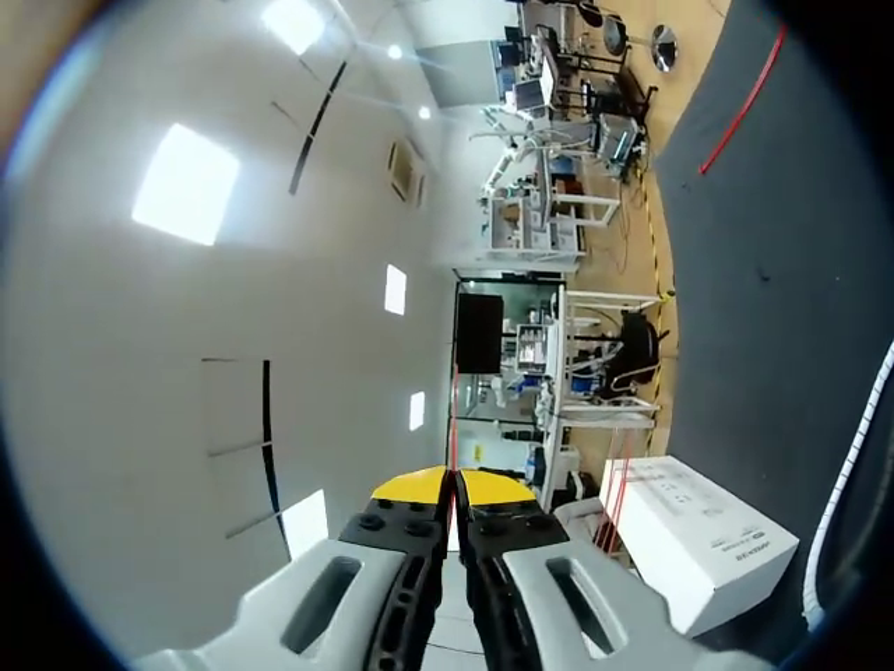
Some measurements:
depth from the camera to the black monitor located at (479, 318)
223.6 centimetres

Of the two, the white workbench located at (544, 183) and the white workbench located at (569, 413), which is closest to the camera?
The white workbench located at (569, 413)

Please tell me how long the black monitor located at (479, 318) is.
61.0 centimetres

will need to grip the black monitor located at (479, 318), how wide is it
35.5 centimetres

